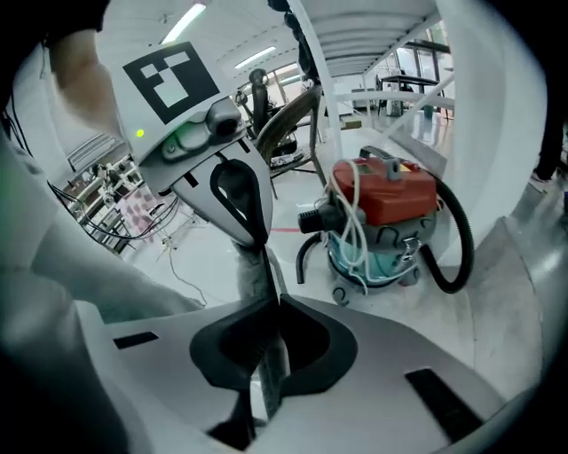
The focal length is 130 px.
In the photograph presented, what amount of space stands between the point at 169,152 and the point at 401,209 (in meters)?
0.36

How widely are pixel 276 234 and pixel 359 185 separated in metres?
0.63

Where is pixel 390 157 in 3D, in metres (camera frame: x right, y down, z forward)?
(0.216, -0.143, 0.210)

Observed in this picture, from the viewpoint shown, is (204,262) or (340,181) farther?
(204,262)

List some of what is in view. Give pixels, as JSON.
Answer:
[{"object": "black hose", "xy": [466, 240]}]

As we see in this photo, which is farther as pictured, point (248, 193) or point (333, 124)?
point (333, 124)

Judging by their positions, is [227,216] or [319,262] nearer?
[227,216]

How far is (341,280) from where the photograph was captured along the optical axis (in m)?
0.43

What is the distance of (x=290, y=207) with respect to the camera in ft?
3.32

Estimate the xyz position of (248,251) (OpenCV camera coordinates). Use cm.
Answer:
(-3.8, 2.5, 14.3)

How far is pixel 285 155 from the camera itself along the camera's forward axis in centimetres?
58.7

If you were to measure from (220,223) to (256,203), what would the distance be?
4.7 centimetres

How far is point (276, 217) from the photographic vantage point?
97.3 cm

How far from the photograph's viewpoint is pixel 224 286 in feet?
2.38

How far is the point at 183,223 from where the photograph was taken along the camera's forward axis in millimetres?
1441

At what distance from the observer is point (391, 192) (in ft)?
0.70

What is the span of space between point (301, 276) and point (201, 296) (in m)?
0.65

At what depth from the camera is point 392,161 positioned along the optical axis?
20.3 cm
